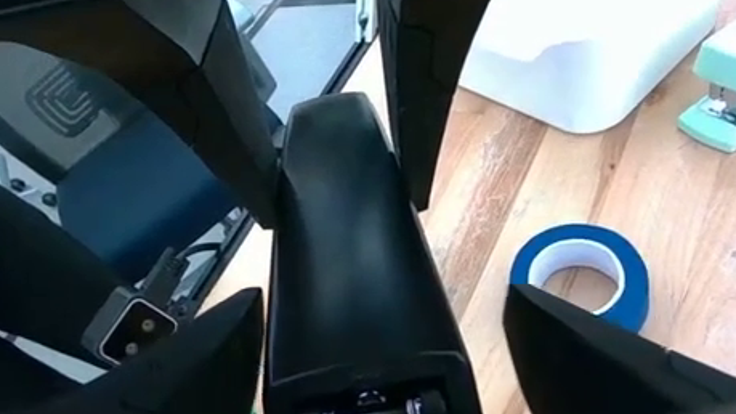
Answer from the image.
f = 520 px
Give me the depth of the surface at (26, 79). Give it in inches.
In camera coordinates, the surface at (26, 79) has a depth of 42 inches.
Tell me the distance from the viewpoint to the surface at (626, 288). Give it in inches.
The depth of the surface at (626, 288) is 9 inches.
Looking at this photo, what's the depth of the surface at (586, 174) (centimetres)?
In camera coordinates, the surface at (586, 174) has a depth of 31 centimetres.
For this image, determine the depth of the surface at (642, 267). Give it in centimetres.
The surface at (642, 267) lies at roughly 24 centimetres from the camera.
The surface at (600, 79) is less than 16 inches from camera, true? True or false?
true
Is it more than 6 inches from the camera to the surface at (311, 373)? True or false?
false
